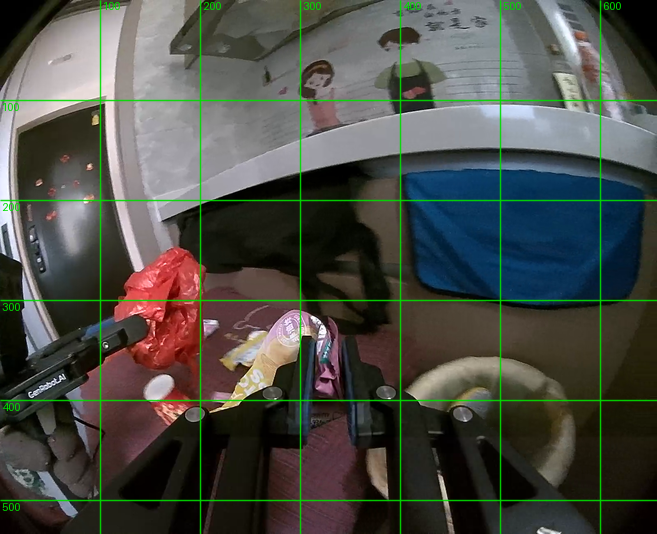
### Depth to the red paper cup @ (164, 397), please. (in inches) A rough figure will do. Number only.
9

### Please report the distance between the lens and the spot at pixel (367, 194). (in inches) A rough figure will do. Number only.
14

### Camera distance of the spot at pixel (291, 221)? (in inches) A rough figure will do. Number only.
17

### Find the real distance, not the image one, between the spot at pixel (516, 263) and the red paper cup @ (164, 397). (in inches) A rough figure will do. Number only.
18

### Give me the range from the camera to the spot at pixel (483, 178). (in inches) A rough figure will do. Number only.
9

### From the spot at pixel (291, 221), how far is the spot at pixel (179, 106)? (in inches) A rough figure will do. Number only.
38

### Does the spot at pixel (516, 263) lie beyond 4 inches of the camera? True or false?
true

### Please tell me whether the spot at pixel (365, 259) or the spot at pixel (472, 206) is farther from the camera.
spot at pixel (365, 259)

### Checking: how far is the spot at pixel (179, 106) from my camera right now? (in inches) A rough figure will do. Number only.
31

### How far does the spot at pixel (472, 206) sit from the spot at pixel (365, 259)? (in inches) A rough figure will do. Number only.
6

